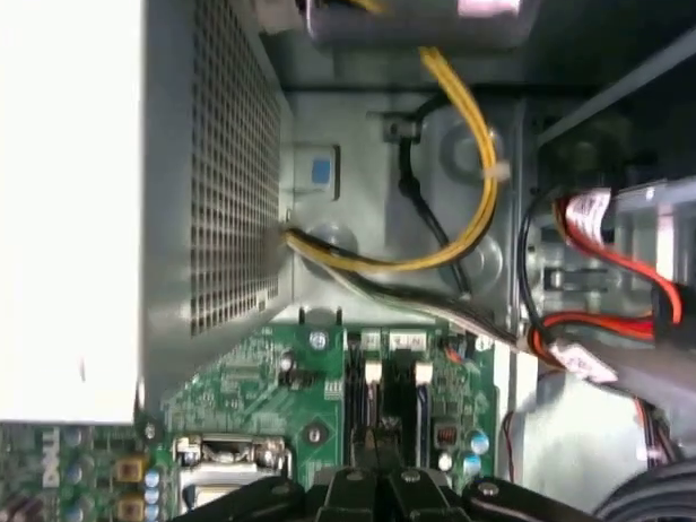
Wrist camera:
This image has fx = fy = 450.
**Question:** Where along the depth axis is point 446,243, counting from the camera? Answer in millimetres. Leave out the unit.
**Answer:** 208

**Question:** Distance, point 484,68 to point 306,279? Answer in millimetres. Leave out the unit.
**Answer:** 117

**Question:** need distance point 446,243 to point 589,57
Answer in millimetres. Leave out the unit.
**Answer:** 90

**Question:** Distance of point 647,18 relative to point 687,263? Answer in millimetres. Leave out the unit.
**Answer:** 124

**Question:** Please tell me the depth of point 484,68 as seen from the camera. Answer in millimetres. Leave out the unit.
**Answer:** 177

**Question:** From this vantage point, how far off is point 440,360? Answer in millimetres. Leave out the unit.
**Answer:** 201

